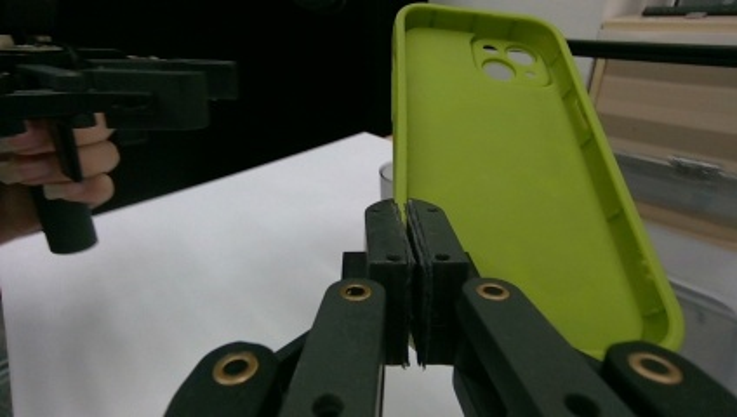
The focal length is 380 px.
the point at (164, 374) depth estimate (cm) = 25
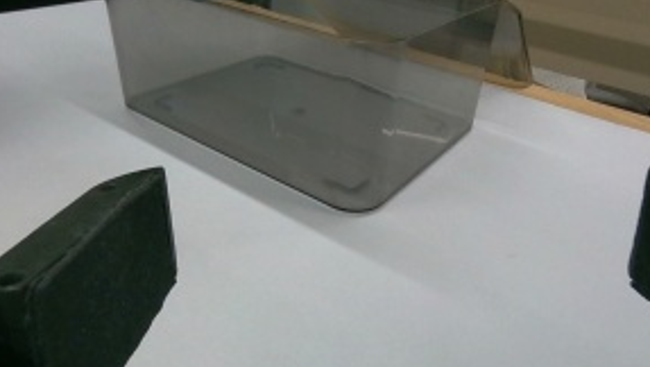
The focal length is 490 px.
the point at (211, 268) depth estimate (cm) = 24
